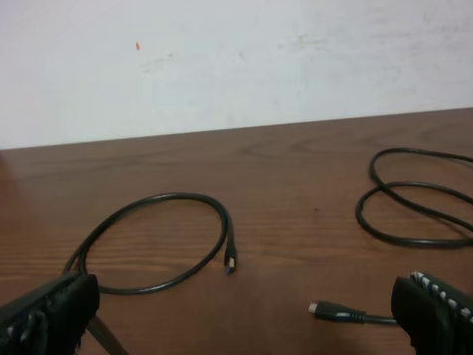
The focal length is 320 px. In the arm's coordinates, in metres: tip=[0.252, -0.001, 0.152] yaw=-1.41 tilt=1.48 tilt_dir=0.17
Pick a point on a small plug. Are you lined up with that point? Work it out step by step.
Small plug: pixel (328, 311)
Going straight down, the gripper lands: below the picture
Offset right in the picture: about 0.053 m
Offset up in the picture: about 0.108 m
Picture right, in the arm's axes = (cos(yaw), sin(yaw)) = (cos(-1.41), sin(-1.41)) = (0.160, -0.987)
Picture up, in the arm's axes = (-sin(yaw), cos(yaw)) = (0.987, 0.160)
Move = offset right * picture right + offset up * picture up = 0.053 * (0.160, -0.987) + 0.108 * (0.987, 0.160) = (0.115, -0.035) m
Target = tip + move = (0.252, -0.001) + (0.115, -0.035) = (0.367, -0.036) m
Distance to move = sqrt(0.115^2 + (-0.035)^2) = 0.120 m
Lined up (within 0.02 m)? 0.120 >= 0.02, so no
